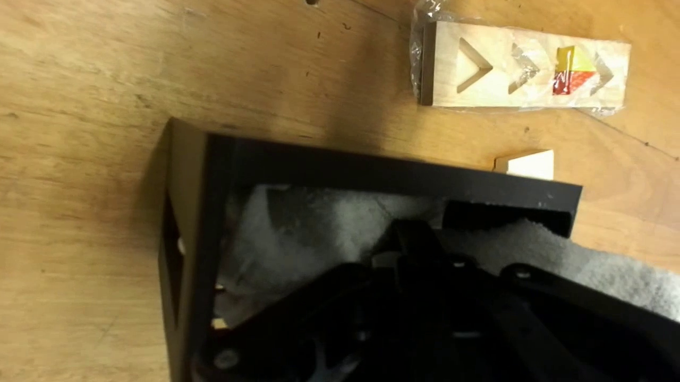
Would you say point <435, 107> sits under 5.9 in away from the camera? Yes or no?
No.
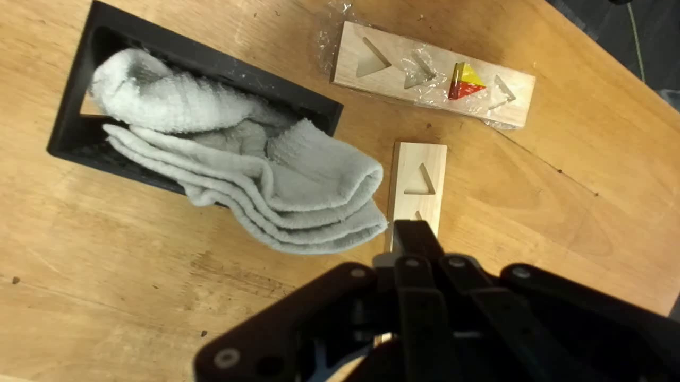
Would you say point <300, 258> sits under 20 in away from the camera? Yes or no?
Yes.
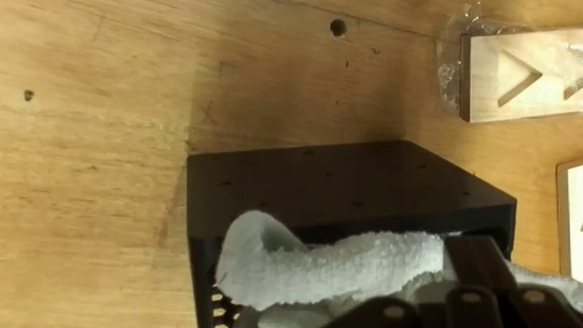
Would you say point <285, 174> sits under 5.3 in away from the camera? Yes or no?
No.
